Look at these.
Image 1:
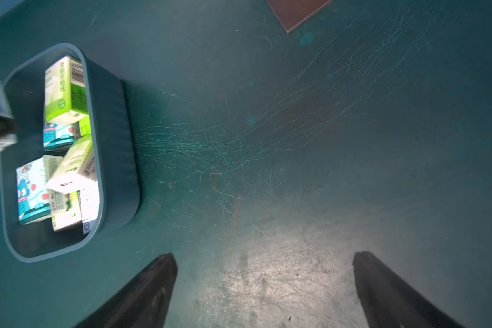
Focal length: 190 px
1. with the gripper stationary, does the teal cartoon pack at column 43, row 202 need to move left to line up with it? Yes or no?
no
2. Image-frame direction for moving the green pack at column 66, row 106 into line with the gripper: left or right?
right
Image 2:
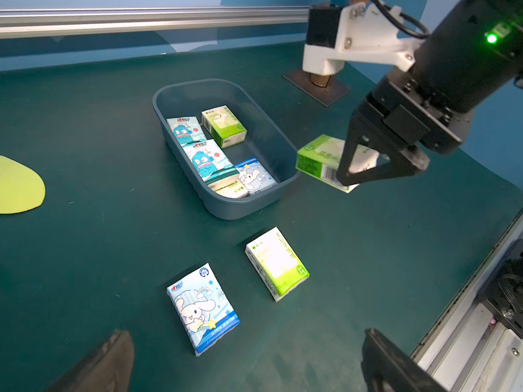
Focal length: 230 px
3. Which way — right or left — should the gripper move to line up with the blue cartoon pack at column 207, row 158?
left
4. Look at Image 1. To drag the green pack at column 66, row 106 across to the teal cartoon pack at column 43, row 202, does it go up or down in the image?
down
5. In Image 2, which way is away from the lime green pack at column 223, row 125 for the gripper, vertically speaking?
down
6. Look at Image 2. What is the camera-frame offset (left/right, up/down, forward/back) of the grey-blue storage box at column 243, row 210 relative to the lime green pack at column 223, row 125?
right by 3.6 centimeters, down by 13.2 centimeters, back by 8.7 centimeters
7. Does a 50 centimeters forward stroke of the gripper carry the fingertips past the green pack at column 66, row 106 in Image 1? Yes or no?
yes
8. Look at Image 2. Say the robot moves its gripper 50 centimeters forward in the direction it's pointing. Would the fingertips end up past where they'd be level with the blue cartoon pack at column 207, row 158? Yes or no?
yes
